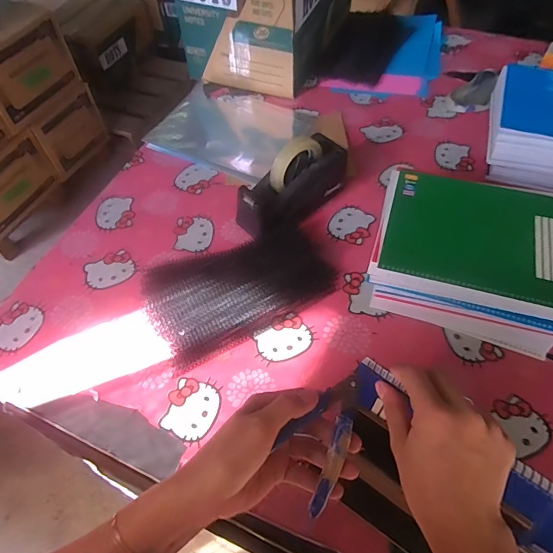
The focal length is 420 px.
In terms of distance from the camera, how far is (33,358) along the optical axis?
0.625 m

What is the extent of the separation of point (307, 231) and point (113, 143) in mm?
1730

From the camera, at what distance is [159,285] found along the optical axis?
0.677 m

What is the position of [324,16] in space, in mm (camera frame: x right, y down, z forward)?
(113, -618, 995)

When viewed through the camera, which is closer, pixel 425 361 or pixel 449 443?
pixel 449 443

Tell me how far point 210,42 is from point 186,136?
0.695 feet

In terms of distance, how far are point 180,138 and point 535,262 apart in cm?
77.5

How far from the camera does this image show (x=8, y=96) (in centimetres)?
162.3

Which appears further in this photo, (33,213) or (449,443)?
(33,213)

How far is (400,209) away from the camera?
2.070 feet

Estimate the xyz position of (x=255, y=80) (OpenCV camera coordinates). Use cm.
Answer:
(-4.9, -45.4, 96.7)

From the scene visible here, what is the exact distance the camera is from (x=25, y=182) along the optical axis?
1.825 m

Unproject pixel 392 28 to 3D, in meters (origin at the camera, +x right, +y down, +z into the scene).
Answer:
(0.307, -0.657, 1.117)

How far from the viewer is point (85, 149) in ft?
6.573

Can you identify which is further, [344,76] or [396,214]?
[344,76]

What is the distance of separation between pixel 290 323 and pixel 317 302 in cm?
5.5

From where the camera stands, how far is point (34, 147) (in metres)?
1.795

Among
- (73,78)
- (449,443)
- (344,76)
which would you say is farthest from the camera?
(73,78)

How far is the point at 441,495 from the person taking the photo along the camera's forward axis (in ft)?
0.978

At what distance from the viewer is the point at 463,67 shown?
1.016 meters

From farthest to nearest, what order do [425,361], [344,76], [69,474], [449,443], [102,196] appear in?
[69,474]
[344,76]
[102,196]
[425,361]
[449,443]

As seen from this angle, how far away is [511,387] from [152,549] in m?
0.488

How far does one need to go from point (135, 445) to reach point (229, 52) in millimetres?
828
